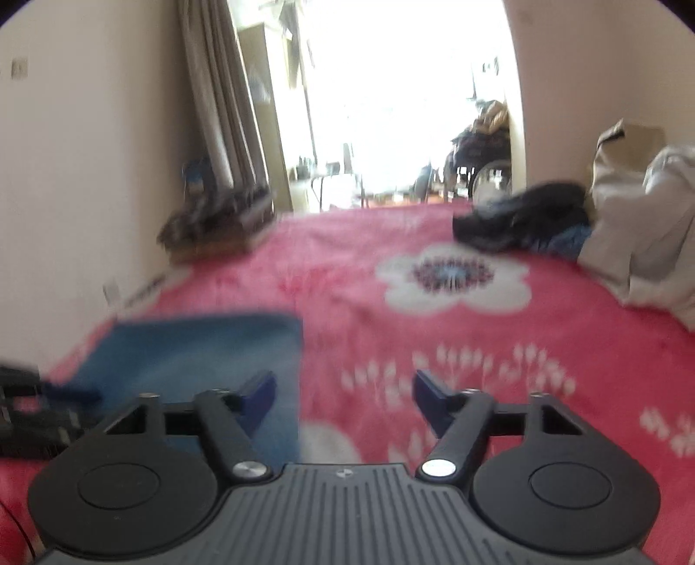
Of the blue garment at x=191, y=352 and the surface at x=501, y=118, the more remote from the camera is the surface at x=501, y=118.
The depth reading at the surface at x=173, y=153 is 151 centimeters.
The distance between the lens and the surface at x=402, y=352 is 31 centimeters.
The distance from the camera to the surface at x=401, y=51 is 255 centimeters.
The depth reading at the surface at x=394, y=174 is 270 centimeters.
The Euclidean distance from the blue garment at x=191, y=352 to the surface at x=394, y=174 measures 274 centimeters.
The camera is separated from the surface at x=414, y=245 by 59 centimeters.
